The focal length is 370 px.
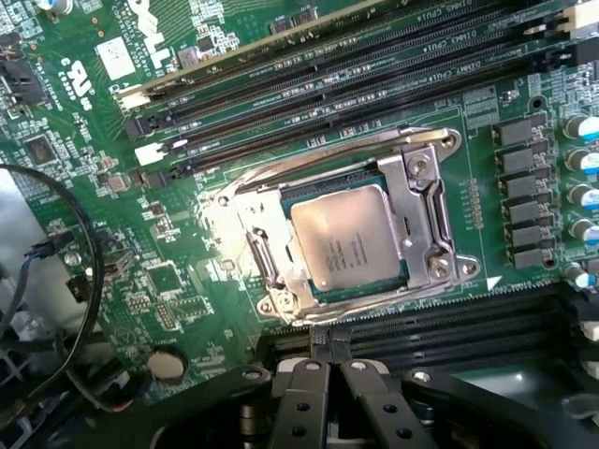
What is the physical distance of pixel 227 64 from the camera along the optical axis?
0.447 feet

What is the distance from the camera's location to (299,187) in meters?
0.151

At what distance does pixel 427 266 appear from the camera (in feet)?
0.516

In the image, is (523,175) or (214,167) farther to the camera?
(214,167)

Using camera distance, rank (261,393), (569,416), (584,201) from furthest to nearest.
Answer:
1. (569,416)
2. (584,201)
3. (261,393)

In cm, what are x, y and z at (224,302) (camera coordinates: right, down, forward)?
(-3.8, 3.7, 18.5)

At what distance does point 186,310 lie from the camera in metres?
0.190

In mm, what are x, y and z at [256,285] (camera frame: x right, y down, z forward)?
(-20, 28, 178)

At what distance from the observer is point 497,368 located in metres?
0.181

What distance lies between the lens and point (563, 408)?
0.159 metres

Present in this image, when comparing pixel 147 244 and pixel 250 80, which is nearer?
pixel 250 80

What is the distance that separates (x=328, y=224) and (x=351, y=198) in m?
0.014

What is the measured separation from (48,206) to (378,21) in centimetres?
16.8

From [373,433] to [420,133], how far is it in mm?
106

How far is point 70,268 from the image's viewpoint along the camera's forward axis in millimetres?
189

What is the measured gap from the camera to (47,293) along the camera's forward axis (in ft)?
0.711

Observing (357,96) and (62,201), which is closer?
(357,96)

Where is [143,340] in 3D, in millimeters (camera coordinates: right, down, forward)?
(-86, 61, 202)

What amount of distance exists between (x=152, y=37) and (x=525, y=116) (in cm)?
14.4

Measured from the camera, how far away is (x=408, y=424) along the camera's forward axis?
0.249 feet

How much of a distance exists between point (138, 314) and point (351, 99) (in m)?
0.152

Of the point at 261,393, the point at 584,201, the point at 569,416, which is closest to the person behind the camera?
the point at 261,393

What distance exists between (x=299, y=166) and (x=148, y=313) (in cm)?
11.6
